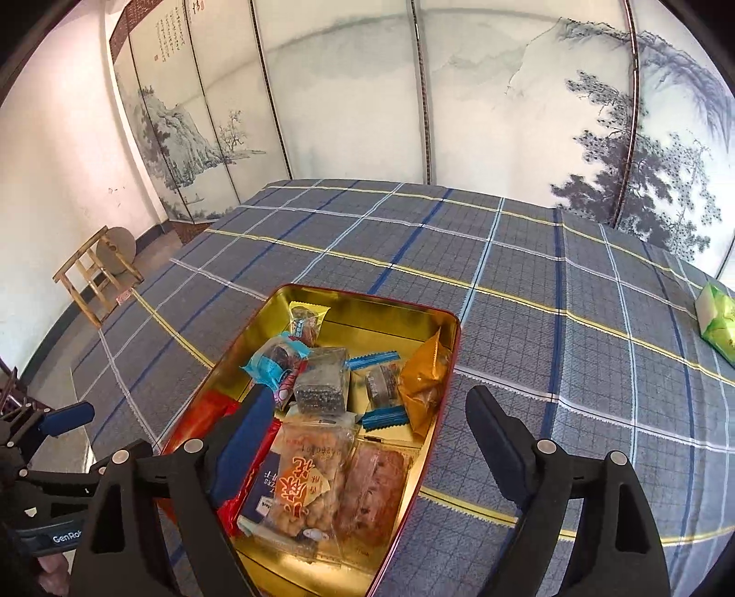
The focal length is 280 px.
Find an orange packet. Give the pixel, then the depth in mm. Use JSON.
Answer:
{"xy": [425, 381], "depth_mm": 187}

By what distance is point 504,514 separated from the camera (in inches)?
5.68

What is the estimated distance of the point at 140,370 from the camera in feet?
0.916

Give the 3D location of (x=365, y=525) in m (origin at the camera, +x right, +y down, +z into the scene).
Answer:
(-0.002, 0.133, 0.139)

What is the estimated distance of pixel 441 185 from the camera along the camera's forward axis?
67.6 centimetres

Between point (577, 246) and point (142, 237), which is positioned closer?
point (577, 246)

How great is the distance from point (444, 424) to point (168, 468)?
0.638 feet

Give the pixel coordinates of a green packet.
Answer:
(719, 322)

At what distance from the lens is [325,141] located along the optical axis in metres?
0.733

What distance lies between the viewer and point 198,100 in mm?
843

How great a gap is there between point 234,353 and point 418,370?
154mm

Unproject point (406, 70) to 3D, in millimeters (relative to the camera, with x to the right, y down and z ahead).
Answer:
(90, -571, 485)

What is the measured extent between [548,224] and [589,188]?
24.5 centimetres

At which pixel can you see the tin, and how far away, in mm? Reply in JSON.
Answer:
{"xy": [366, 301], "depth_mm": 249}

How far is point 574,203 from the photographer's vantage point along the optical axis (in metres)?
0.497

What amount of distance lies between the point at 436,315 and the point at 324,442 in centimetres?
13.0

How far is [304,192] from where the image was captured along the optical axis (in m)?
0.594

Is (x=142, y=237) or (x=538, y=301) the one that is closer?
(x=538, y=301)

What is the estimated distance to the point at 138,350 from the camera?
0.306 meters
